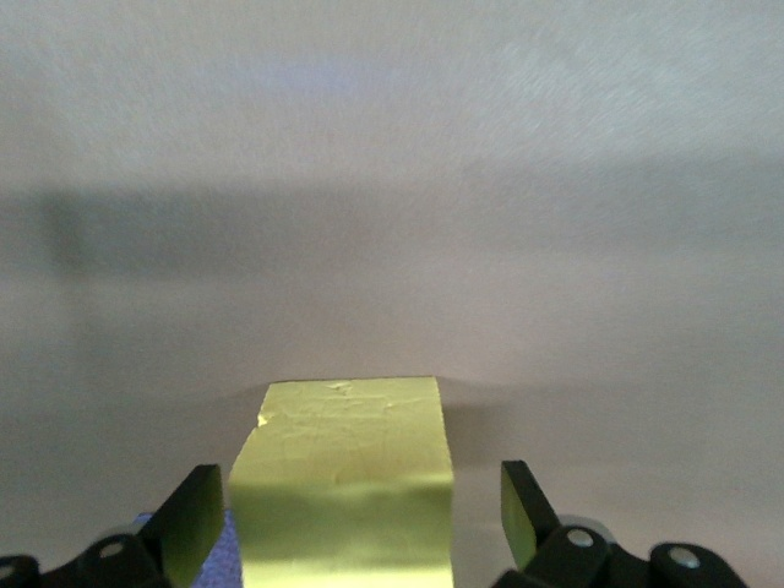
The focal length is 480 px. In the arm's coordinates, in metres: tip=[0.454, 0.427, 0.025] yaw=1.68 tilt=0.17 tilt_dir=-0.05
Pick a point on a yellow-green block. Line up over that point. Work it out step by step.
Yellow-green block: pixel (346, 484)
Spot straight below the gripper: (363, 468)
Error right in the picture: about -0.001 m
Error up in the picture: about 0.022 m (measured in the arm's xy plane; from this camera angle, the point appears below the landing spot)
Picture right, in the arm's axes = (cos(yaw), sin(yaw)) = (cos(1.68), sin(1.68)) = (-0.109, 0.994)
Picture up, in the arm's axes = (-sin(yaw), cos(yaw)) = (-0.994, -0.109)
Move = error right * picture right + error up * picture up = -0.001 * (-0.109, 0.994) + 0.022 * (-0.994, -0.109) = (-0.022, -0.003) m
Target = tip + move = (0.454, 0.427) + (-0.022, -0.003) = (0.432, 0.424) m
Length of the move = sqrt((-0.022)^2 + (-0.003)^2) = 0.022 m
Lined up already (within 0.02 m)? 0.022 >= 0.02, so no
